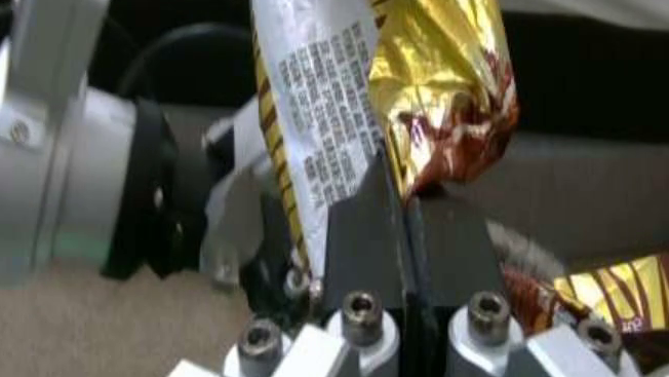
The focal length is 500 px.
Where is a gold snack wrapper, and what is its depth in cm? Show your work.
Position in the image: (376, 2)
Opposite edges: (257, 65), (499, 14)
Apparent span = sqrt((499 - 257)^2 + (65 - 14)^2) = 247 px
Physical span: about 6.7 cm
Distance = focal length * physical span / apparent span = 500 * 6.7 / 247 = 13.6 cm
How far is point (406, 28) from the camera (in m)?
0.129
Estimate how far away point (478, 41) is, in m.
0.124
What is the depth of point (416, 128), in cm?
12.3
